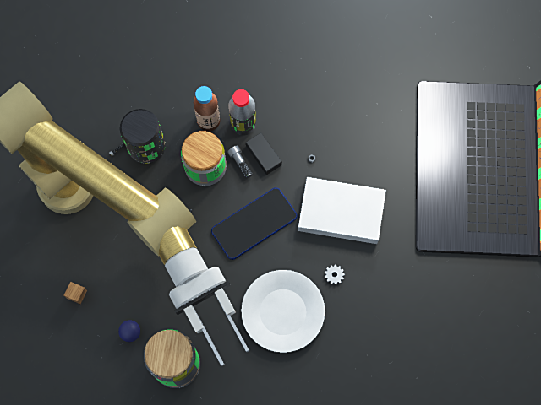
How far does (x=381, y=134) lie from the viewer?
1976mm

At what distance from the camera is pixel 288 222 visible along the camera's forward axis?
1.92 meters

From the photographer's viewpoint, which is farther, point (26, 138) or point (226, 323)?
point (226, 323)

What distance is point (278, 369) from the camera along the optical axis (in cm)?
185.0

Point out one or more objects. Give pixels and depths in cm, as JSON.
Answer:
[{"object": "jar", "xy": [172, 359], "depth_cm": 170.8}, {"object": "ball", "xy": [129, 331], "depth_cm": 183.1}]

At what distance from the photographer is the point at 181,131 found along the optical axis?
1.98 meters

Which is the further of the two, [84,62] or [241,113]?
[84,62]

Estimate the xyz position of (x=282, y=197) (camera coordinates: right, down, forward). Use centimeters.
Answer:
(2.3, -1.1, 193.3)

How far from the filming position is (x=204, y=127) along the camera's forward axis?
196.5 centimetres

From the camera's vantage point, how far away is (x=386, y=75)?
2010 mm

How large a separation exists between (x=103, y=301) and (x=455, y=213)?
0.68m

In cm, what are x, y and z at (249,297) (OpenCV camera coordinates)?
(-3.8, 17.6, 187.1)

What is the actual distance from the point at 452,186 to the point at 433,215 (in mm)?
71

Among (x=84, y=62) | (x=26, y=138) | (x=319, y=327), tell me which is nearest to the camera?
(x=26, y=138)

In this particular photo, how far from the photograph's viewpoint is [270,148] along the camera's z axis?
6.380 ft

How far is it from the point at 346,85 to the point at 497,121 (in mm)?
304

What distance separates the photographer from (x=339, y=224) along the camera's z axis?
6.213ft

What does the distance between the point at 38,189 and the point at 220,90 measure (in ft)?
1.32
